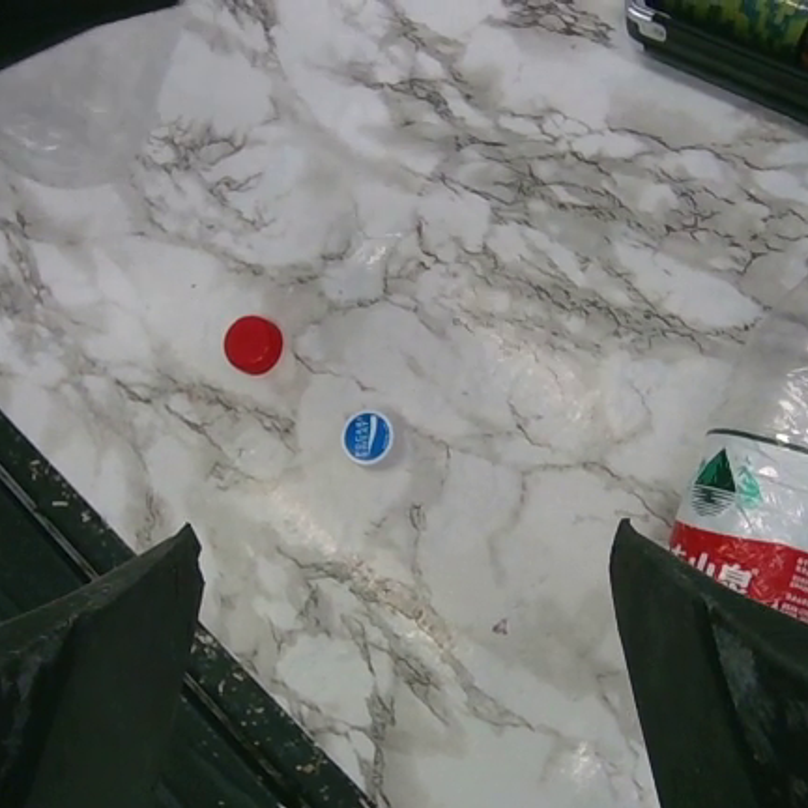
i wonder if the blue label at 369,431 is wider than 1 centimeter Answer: yes
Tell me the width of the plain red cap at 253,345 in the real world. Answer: Around 3.1 centimeters across.
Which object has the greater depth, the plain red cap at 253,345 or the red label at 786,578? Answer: Farther: the plain red cap
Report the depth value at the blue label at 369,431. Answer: The depth is 37.1 centimeters.
